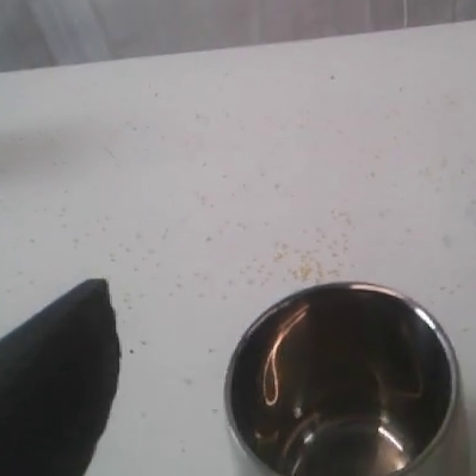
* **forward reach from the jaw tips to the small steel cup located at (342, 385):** 6.9 cm.
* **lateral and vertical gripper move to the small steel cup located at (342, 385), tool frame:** Right by 1.1 cm and down by 7.7 cm.
